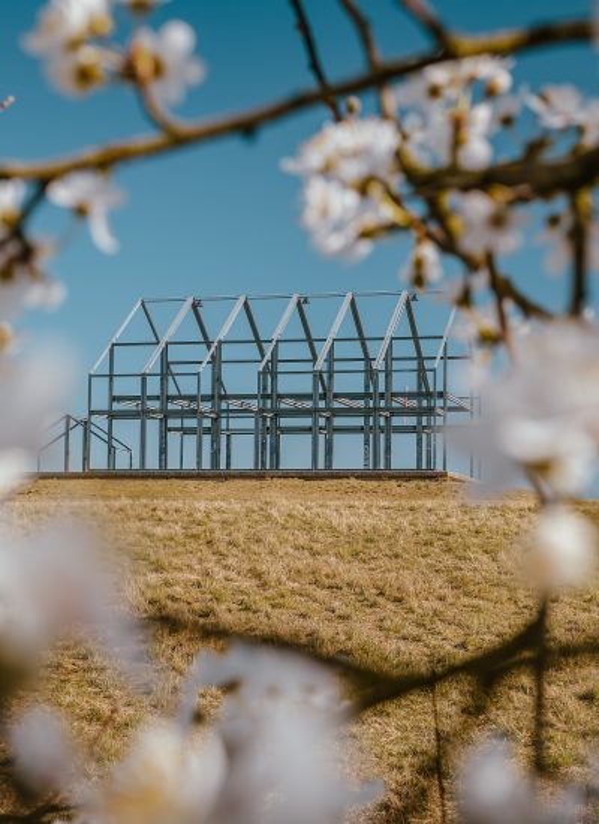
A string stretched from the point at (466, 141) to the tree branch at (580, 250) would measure 104 millimeters.
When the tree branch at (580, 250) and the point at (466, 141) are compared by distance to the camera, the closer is the tree branch at (580, 250).
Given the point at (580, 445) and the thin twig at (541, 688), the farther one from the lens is the thin twig at (541, 688).
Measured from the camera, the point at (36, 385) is 432 millimeters away.
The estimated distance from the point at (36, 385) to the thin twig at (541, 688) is 219 millimeters.
